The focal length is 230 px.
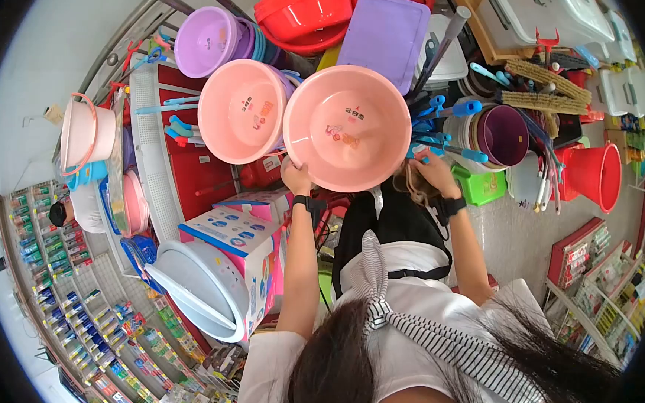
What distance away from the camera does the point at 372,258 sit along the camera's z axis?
1.336ft

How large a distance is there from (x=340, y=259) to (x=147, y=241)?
753mm

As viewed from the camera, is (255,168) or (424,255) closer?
(424,255)

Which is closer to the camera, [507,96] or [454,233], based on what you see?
[454,233]

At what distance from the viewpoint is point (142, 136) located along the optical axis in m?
0.745

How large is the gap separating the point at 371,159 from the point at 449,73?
0.547 meters

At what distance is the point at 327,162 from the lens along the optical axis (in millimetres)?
727

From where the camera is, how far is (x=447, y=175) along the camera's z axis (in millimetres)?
424

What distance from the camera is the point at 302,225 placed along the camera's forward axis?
471mm

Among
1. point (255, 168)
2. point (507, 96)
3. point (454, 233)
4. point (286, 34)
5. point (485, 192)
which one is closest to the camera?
point (454, 233)

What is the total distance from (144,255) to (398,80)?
1.109 meters

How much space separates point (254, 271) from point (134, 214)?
1.893 feet

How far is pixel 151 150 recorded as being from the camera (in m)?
0.794

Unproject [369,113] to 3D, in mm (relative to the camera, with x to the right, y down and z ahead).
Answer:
(148, -276, 667)

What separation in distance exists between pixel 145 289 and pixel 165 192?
159.4cm

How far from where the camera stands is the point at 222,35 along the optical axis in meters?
0.714

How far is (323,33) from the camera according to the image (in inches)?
32.94

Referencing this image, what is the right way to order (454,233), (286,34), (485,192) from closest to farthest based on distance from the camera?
1. (454,233)
2. (286,34)
3. (485,192)

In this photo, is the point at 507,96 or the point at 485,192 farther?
the point at 485,192

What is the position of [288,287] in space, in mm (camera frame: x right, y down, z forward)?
(-57, 145, 363)

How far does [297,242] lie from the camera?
43.6 centimetres

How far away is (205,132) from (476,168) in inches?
40.61

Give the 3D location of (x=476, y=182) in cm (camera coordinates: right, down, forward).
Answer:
(78.2, -9.0, 96.6)
